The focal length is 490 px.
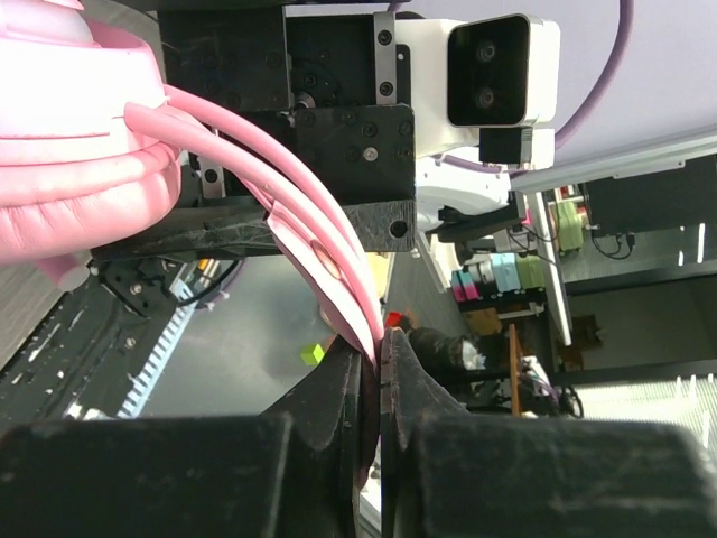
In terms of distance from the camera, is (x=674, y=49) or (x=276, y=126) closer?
(x=276, y=126)

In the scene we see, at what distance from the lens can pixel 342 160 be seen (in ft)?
0.67

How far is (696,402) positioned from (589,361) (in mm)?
721

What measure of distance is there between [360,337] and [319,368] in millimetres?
14

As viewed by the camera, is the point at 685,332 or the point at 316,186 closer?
the point at 316,186

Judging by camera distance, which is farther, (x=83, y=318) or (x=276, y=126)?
(x=83, y=318)

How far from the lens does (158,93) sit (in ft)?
0.34

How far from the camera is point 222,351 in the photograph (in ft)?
2.04

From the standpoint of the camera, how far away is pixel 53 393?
419 millimetres

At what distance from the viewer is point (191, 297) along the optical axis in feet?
1.90

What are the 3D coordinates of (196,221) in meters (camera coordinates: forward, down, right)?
(0.160, -0.016, -0.053)

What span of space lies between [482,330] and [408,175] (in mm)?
3844

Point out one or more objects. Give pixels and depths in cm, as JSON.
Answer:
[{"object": "pink headset", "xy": [14, 146], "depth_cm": 8.5}]

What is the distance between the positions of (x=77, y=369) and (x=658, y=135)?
772 millimetres

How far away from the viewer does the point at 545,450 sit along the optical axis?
0.106 ft

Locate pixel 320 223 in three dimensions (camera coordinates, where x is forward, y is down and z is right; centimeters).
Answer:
(11.1, -1.0, -0.8)

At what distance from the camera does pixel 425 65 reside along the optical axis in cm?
20.7

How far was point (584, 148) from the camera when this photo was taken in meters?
0.69
